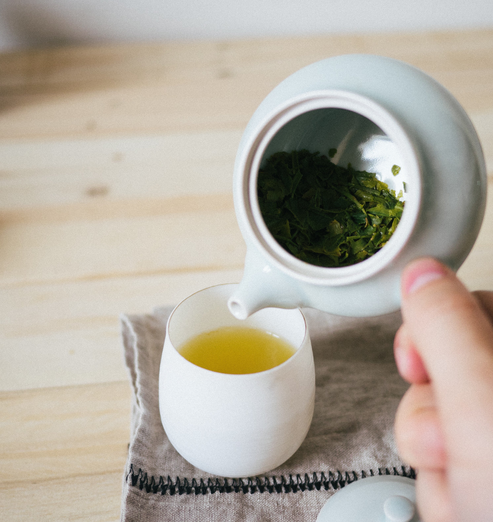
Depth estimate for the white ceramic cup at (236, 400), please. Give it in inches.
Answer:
The depth is 14.0 in.
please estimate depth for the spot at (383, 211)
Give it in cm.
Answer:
That's 34.6 cm.
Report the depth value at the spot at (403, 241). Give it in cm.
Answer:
The depth is 30.5 cm.
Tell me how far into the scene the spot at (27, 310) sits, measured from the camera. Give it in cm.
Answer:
51.1 cm, roughly.
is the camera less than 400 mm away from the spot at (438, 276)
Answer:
yes
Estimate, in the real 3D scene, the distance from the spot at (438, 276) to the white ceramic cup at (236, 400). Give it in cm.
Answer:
That's roughly 10.6 cm.
